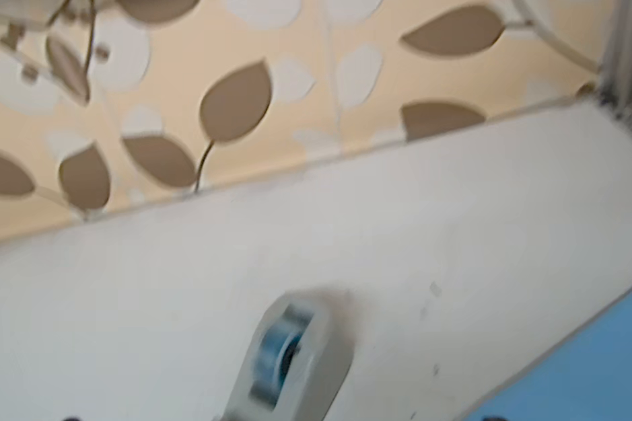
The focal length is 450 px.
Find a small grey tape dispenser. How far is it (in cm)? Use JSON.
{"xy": [297, 360], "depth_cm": 29.3}
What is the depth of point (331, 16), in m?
0.481
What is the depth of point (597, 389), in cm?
27.3
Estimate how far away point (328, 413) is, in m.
0.304
